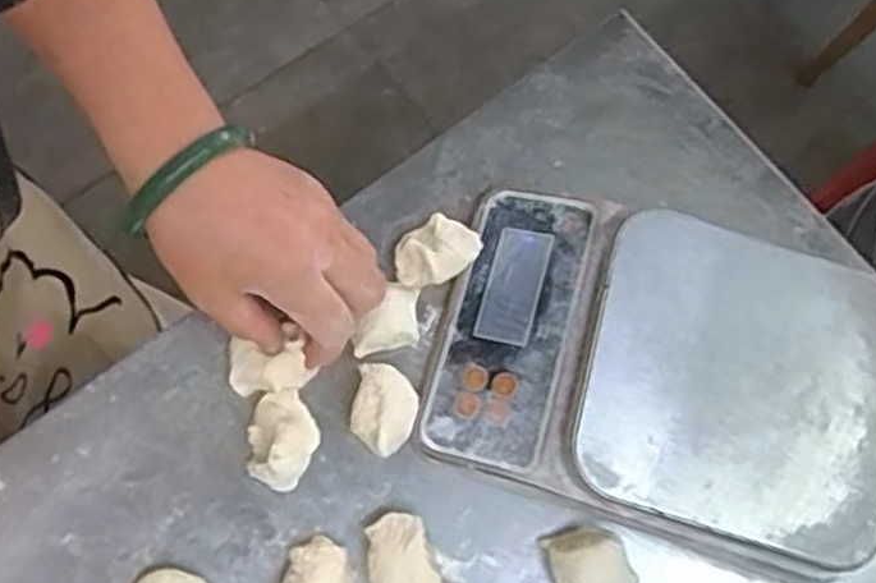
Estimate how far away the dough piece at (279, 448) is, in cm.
44.0
